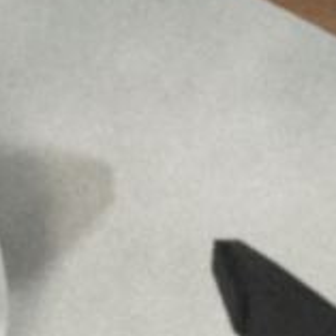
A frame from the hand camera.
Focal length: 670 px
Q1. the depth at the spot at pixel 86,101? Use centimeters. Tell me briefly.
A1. Estimated at 19.2cm.

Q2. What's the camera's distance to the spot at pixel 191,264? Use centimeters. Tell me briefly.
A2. Approximately 19.4cm.

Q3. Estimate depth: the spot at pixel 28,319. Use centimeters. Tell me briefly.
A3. The spot at pixel 28,319 sits about 18.6cm away.

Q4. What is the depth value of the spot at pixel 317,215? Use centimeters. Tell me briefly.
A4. 20.0cm or so.

